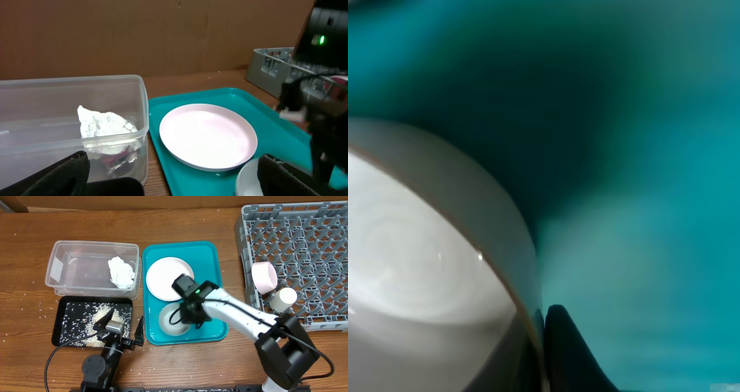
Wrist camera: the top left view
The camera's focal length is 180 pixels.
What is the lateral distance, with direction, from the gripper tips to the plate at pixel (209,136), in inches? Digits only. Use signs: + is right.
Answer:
2.8
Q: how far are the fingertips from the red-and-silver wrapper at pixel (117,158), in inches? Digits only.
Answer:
6.0
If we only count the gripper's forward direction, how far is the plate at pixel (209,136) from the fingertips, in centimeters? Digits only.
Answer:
21.8
